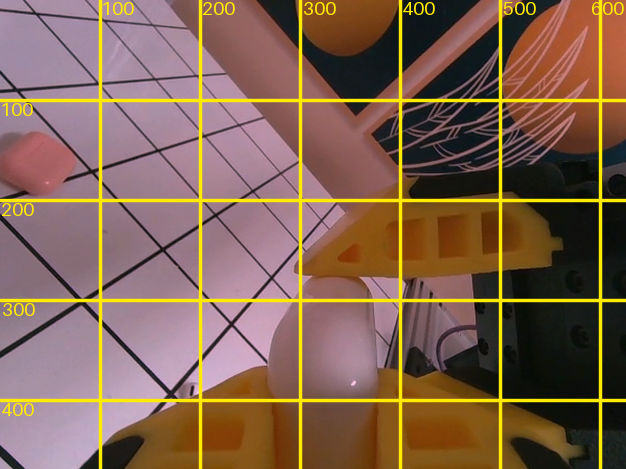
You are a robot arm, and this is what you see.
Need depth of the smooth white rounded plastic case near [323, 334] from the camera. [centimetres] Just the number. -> 7.5
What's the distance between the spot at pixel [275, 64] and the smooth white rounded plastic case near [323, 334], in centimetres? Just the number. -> 76.3
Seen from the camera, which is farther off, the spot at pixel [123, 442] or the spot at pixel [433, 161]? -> spot at pixel [433, 161]
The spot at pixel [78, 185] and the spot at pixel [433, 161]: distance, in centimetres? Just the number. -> 57.1
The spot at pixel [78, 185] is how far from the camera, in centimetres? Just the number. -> 37.8
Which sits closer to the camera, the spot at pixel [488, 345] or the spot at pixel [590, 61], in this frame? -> spot at pixel [488, 345]
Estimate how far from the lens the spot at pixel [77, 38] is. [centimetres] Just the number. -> 49.5
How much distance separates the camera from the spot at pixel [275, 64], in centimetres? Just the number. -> 76.0
